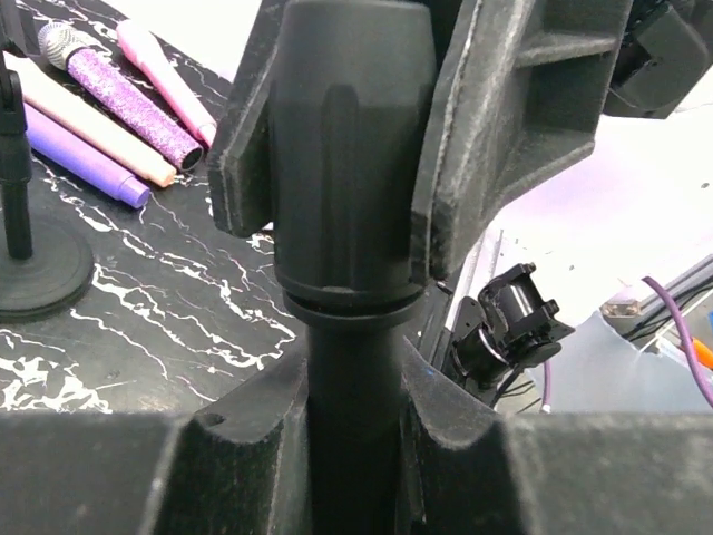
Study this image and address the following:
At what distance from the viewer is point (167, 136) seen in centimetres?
55.4

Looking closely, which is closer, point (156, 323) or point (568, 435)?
point (568, 435)

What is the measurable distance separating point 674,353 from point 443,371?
0.477 m

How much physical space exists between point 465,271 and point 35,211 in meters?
0.514

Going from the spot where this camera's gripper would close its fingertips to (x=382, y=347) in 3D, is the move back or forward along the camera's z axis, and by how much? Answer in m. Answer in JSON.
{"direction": "back", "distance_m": 0.066}

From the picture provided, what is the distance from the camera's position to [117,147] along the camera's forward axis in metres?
0.516

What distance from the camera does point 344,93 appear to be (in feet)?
0.208

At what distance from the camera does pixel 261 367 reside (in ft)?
1.490

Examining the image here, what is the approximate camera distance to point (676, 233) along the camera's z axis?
397mm

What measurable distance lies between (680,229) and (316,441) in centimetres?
41.6

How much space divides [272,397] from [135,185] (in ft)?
1.545

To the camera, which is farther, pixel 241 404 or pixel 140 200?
pixel 140 200

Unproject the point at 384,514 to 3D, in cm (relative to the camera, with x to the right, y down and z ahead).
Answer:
(0.6, 5.0, 9.6)

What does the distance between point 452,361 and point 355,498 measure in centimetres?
47.7

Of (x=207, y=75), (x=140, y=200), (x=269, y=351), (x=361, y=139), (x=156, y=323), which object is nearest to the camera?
(x=361, y=139)

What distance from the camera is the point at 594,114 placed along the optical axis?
0.110 m

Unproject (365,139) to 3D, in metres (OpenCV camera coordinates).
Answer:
(0.001, -0.017, 0.065)

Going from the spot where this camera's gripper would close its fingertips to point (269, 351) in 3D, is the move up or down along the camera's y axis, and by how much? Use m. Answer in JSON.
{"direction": "down", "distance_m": 0.063}

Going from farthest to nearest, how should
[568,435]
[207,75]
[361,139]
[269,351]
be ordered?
[207,75], [269,351], [361,139], [568,435]

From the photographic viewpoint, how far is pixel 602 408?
62.2cm

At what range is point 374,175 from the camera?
2.66 inches

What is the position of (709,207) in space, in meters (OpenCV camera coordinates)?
(0.284, -0.048, 0.380)

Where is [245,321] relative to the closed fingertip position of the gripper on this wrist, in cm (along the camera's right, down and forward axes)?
(-10.9, 3.4, 32.9)

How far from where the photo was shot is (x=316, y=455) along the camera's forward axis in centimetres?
9.3

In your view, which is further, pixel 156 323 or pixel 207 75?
pixel 207 75

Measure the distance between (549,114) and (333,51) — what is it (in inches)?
2.58

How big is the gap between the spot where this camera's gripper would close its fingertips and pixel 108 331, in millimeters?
341
